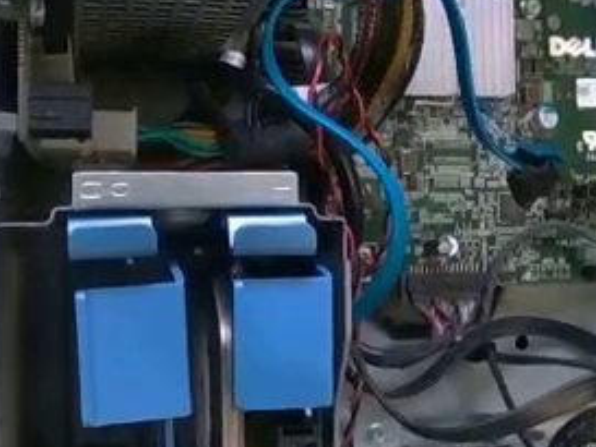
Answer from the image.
Query: The spot at pixel column 413, row 5 and the spot at pixel column 439, row 138: which one is nearer to the camera? Reply in plain English.
Result: Between the spot at pixel column 413, row 5 and the spot at pixel column 439, row 138, the one closer to the camera is the spot at pixel column 413, row 5.
Query: From the camera, how far is the spot at pixel column 66, row 121? Reply in plain English.
Result: The z-distance from the camera to the spot at pixel column 66, row 121 is 181 mm.
Query: Can you tell how far the spot at pixel column 398, row 421 is from the camera? Reply in plain English.
Result: From where the picture was taken, the spot at pixel column 398, row 421 is about 320 mm away.
Query: depth from camera for the spot at pixel column 396, row 262
Reply in plain English.
Result: The camera sees the spot at pixel column 396, row 262 at a depth of 217 mm.
Query: At what distance from the camera does the spot at pixel column 518, row 256 appear? Reply in plain English.
Result: The estimated depth of the spot at pixel column 518, row 256 from the camera is 333 mm.
Query: Distance from the spot at pixel column 439, row 138 to the spot at pixel column 398, row 421? Reply in plain English.
Result: The spot at pixel column 439, row 138 lies at a distance from the spot at pixel column 398, row 421 of about 107 mm.
